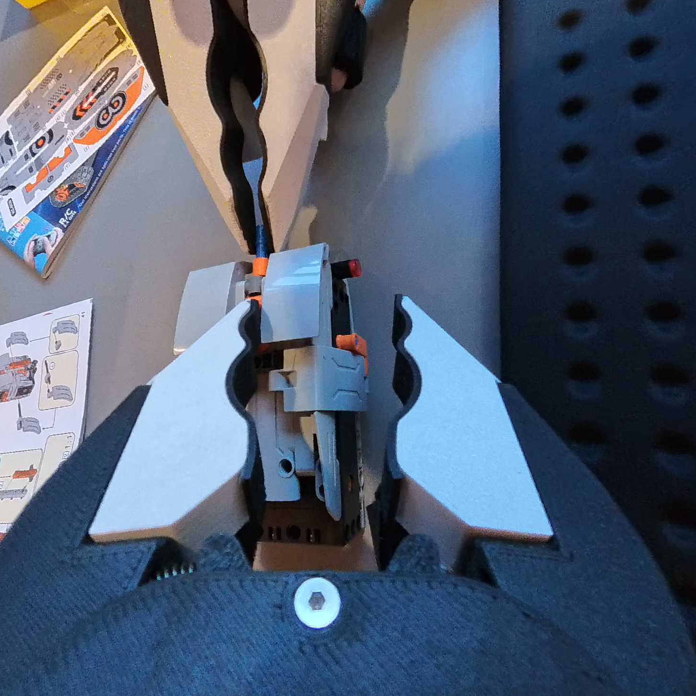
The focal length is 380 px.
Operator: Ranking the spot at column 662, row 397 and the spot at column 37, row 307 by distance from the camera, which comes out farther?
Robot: the spot at column 37, row 307
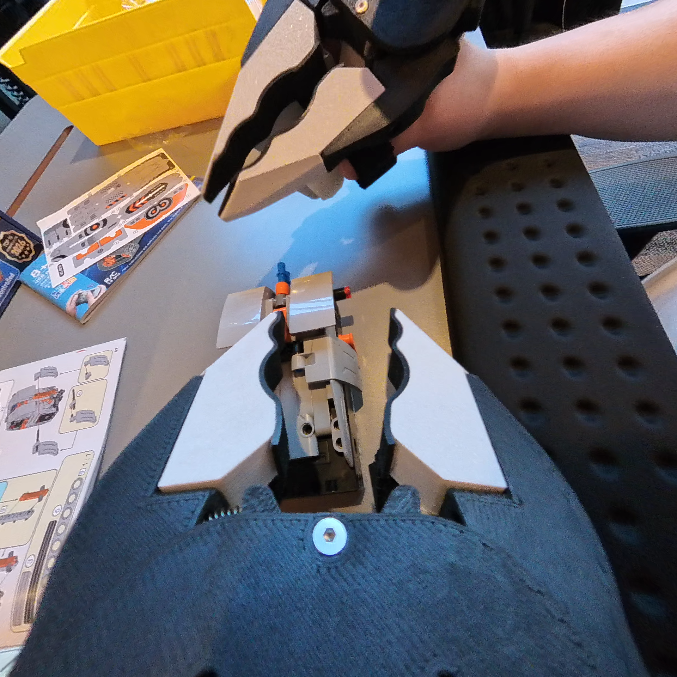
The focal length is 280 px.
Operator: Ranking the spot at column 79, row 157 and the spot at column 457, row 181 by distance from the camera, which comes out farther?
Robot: the spot at column 79, row 157
